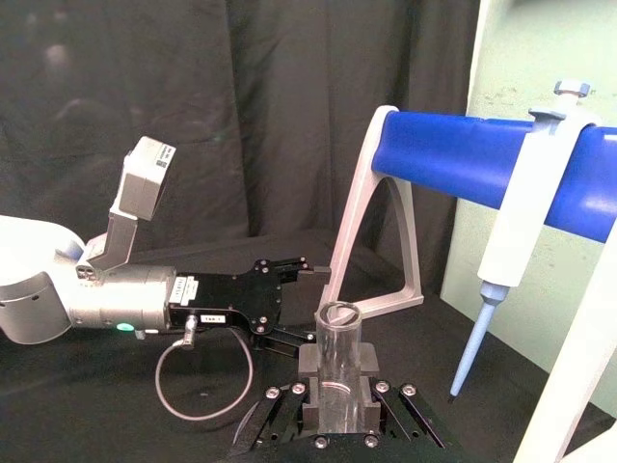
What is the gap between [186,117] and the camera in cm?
68.9

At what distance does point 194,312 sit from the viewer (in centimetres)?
32.8

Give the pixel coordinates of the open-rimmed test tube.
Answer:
(337, 352)

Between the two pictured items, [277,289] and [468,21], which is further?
[468,21]

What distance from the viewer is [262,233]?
0.846 meters

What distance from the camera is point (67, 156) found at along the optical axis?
2.151ft

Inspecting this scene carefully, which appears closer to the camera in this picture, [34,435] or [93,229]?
[34,435]

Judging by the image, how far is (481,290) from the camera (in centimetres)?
27.5

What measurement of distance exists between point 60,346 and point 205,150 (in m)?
0.410

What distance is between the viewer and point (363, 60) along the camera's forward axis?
75.6 centimetres

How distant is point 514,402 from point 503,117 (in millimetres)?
582

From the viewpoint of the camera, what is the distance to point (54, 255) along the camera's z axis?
0.313m

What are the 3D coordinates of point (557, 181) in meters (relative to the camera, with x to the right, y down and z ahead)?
(0.164, -0.033, 0.247)

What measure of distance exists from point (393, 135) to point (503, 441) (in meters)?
0.323

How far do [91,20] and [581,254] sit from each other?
0.907 m

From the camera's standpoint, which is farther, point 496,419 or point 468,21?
point 468,21

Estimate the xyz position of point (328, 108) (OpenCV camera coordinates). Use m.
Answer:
(0.042, -0.253, 0.776)

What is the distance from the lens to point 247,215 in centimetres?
80.1
